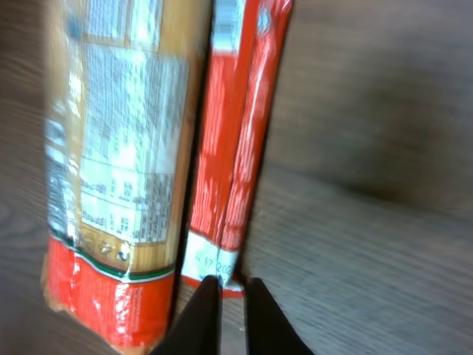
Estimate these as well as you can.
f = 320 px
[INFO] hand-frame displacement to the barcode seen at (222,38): 0.6 centimetres to the left, then 6.8 centimetres up, then 6.3 centimetres forward
